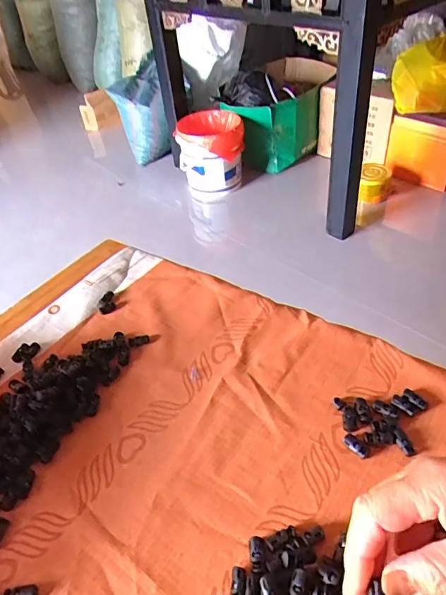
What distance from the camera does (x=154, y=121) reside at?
6.322ft

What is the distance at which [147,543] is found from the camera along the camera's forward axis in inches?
15.93

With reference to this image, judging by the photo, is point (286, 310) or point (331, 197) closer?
point (286, 310)

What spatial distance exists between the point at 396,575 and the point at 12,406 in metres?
0.423

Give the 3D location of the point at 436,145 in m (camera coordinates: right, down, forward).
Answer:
(0.798, -0.568, 1.664)

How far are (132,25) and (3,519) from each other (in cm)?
236.7

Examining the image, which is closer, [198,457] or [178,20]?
[198,457]

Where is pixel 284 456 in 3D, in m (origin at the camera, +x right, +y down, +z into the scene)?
(0.062, 0.162, 0.455)

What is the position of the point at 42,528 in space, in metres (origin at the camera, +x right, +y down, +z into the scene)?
(-0.173, 0.221, 0.427)

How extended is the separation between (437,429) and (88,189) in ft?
5.947

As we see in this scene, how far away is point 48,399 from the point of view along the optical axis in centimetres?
50.7

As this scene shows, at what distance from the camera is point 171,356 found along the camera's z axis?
57.5cm

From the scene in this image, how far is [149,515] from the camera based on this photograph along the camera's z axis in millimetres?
423

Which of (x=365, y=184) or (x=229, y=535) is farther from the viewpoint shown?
(x=365, y=184)

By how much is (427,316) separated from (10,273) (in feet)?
4.932

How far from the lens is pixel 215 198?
1.834 m

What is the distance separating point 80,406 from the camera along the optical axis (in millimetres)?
512

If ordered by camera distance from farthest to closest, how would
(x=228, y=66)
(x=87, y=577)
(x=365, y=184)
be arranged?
(x=228, y=66), (x=365, y=184), (x=87, y=577)

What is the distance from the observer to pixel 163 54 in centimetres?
160.5

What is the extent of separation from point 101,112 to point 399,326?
1771 millimetres

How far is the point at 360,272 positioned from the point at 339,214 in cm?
21.0

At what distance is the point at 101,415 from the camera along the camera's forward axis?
0.513m

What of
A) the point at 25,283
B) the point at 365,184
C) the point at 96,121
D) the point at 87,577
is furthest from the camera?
the point at 96,121
